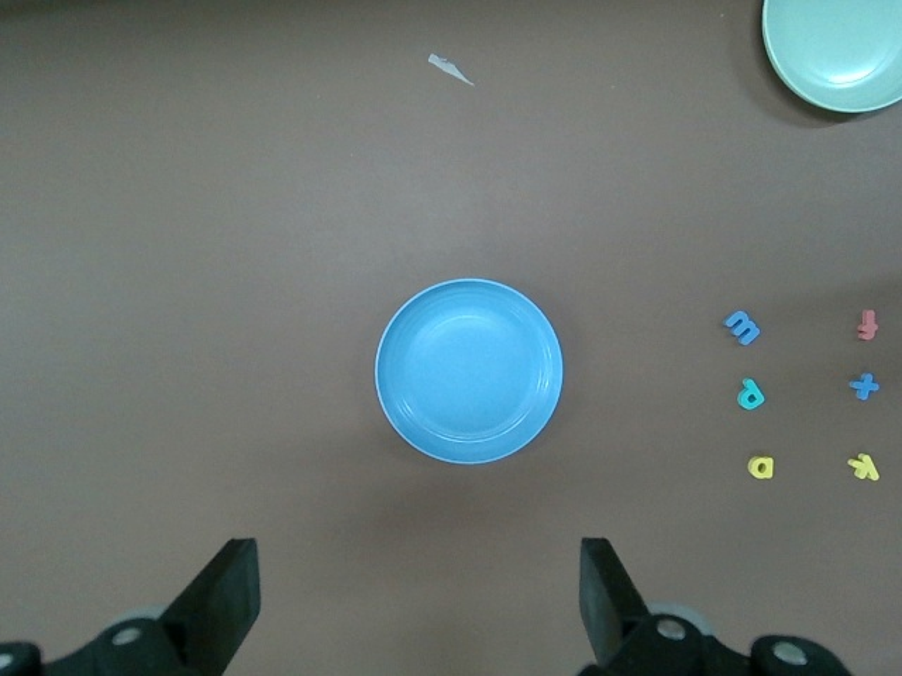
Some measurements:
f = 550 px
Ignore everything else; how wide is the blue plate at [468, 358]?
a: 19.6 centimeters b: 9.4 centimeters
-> a
